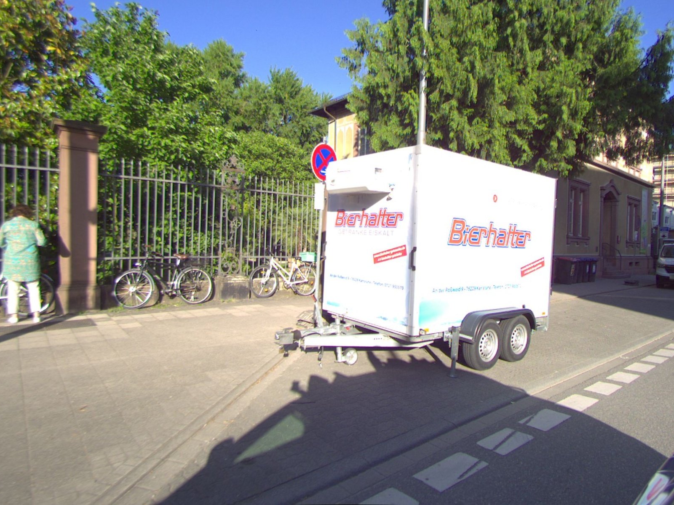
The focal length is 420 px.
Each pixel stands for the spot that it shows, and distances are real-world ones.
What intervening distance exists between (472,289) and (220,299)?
5386mm

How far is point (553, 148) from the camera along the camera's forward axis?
13.2 meters

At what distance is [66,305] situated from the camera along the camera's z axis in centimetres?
711

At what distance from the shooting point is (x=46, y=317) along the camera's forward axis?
665 cm

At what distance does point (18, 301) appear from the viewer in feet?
21.2

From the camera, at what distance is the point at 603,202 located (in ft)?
70.3

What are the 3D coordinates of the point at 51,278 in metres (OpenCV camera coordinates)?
(-4.68, 0.41, 7.00)

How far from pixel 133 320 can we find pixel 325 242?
10.7 feet

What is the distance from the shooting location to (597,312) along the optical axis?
9.67 metres

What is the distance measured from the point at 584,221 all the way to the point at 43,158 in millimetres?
21731

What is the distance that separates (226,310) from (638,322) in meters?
8.37

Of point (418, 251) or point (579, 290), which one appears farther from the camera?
point (579, 290)

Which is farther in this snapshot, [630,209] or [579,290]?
[630,209]

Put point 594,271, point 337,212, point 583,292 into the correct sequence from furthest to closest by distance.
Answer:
point 594,271 → point 583,292 → point 337,212

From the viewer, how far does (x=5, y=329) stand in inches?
230

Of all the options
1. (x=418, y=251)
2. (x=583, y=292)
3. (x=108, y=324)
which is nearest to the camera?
(x=418, y=251)

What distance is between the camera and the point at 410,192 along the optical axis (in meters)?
4.68

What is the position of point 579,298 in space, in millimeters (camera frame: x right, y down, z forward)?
(7215, 1303, 12239)

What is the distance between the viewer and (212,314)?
7.27 m

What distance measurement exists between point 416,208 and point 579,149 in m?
11.9

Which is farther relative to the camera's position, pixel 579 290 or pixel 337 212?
pixel 579 290

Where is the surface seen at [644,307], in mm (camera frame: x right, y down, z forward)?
(7991, 1380, 10666)

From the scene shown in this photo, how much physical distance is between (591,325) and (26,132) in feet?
40.4
